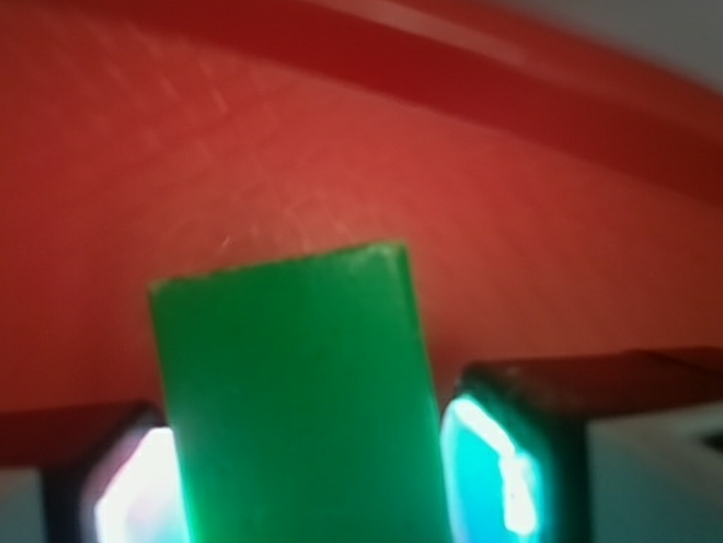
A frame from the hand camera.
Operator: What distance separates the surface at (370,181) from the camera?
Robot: Estimated at 4.7 in.
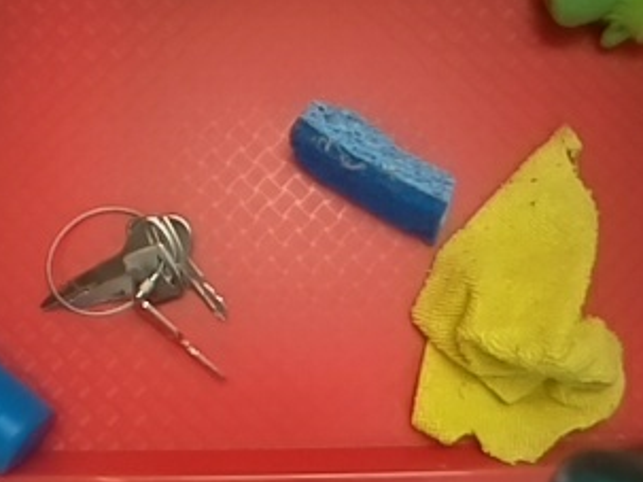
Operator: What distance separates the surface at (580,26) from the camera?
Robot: Estimated at 13.5 in.
